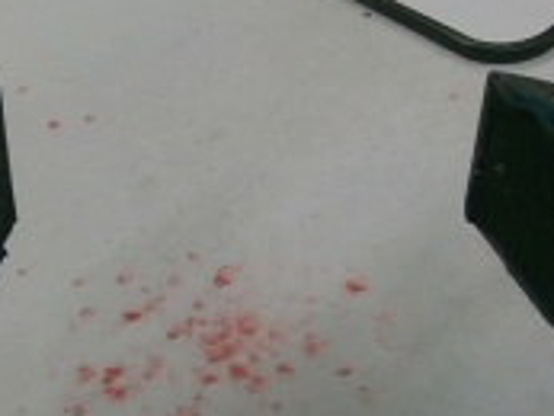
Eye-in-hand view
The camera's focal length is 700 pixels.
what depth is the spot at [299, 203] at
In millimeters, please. ~185 mm
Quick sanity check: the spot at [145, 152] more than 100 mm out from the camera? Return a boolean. true
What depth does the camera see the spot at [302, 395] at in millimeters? ~156 mm
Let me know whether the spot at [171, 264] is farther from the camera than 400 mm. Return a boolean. false
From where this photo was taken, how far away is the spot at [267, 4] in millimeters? ~233 mm
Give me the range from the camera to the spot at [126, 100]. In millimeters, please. ~217 mm
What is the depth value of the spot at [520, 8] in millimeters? ~208 mm
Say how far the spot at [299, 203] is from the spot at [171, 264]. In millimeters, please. ~37 mm
